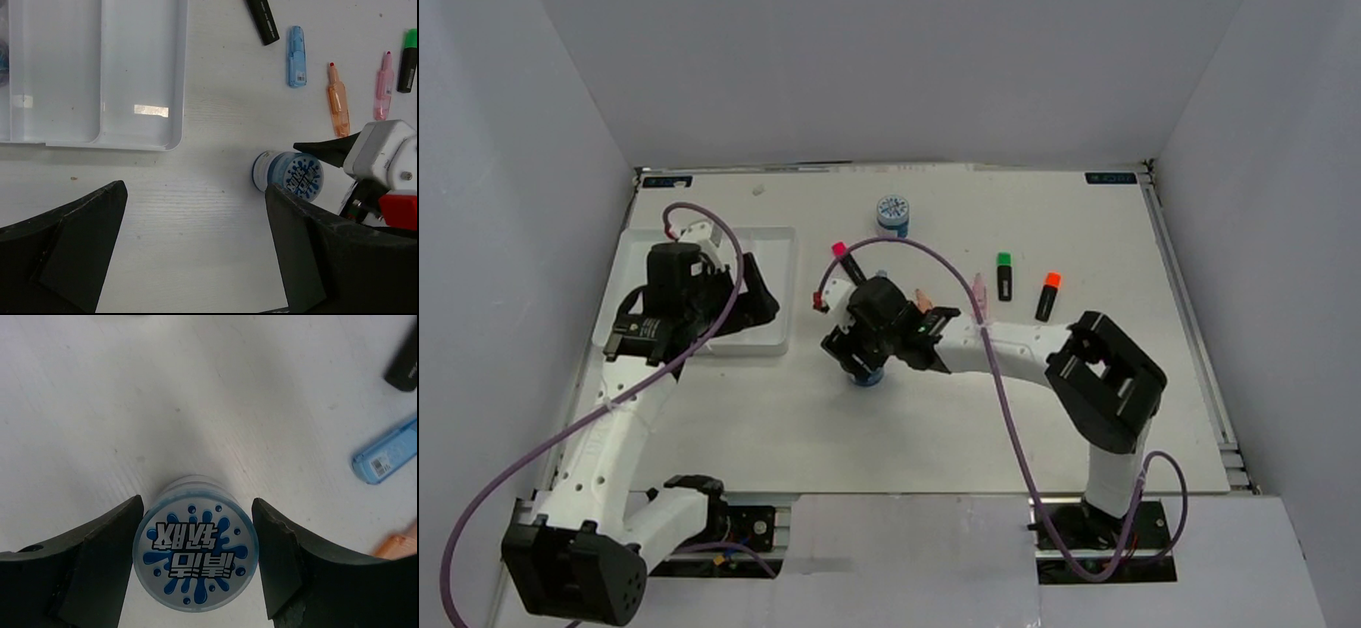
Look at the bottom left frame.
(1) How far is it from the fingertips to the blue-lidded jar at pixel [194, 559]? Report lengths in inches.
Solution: 1.4 inches
